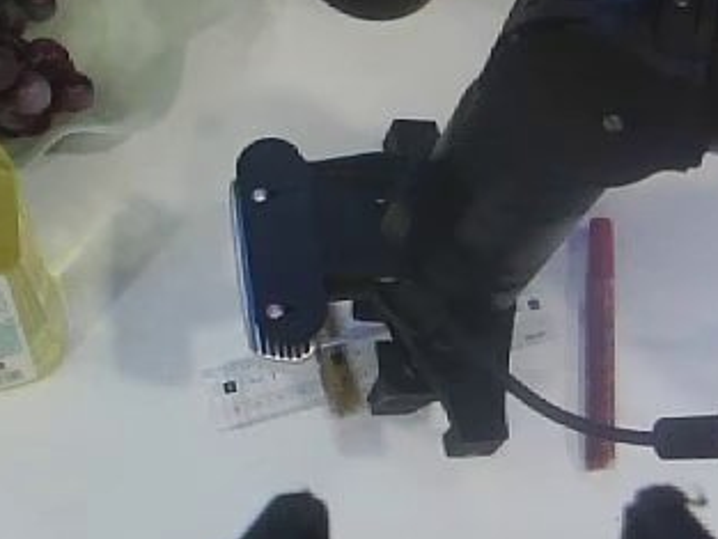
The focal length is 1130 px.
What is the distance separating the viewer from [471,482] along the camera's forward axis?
51.5cm

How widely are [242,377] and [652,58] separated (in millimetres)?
286

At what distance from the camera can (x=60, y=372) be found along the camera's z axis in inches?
20.45

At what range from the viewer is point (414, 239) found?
1.297 feet

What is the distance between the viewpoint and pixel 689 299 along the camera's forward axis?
566 mm

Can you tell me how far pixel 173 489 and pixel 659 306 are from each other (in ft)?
0.83

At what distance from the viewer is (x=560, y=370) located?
542 mm

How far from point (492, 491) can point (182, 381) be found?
5.91 inches

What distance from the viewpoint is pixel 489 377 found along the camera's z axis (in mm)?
434

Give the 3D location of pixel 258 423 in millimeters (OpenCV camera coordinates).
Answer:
(-45, 70, 517)

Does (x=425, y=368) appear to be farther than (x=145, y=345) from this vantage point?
No

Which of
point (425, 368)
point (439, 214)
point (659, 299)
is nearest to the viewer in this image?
point (439, 214)

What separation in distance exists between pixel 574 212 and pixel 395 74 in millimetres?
275

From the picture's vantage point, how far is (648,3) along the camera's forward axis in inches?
11.40

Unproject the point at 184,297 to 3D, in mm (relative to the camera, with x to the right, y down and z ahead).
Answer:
(-81, 13, 540)

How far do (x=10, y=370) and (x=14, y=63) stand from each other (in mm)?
128

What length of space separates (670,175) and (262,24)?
9.20 inches

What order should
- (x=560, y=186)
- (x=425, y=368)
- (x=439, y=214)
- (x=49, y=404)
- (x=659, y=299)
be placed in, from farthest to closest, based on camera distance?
(x=659, y=299) → (x=49, y=404) → (x=425, y=368) → (x=439, y=214) → (x=560, y=186)

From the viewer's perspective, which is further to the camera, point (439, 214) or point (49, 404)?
point (49, 404)

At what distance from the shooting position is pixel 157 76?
0.56 m

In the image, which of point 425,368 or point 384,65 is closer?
point 425,368

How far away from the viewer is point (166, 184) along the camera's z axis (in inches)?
22.24

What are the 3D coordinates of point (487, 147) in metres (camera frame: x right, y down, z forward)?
(0.039, -0.037, 0.342)
